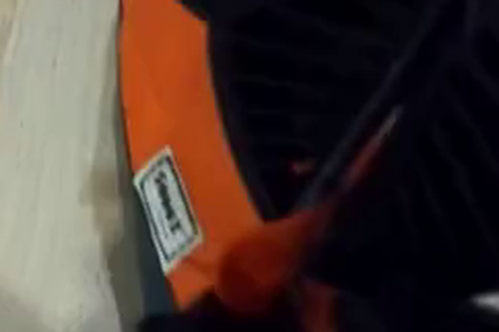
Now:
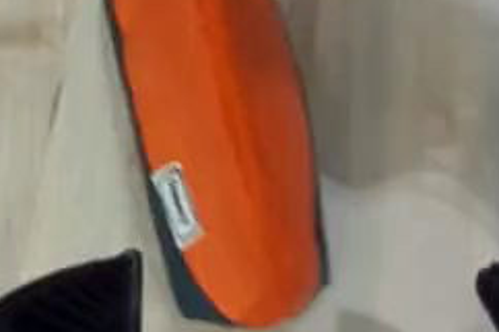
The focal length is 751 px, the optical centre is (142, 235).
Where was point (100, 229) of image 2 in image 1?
[36, 286]
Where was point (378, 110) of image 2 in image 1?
hidden
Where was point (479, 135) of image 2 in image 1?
out of view
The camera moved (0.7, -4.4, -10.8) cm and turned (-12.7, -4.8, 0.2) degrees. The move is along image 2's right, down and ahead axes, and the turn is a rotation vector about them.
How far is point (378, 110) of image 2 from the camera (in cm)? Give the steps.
Match in image 1: hidden, so can't triangulate
Estimated depth ~ 40.4 cm
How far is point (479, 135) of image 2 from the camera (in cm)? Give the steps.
Match in image 1: out of view, so can't triangulate
Estimated depth ~ 39.8 cm
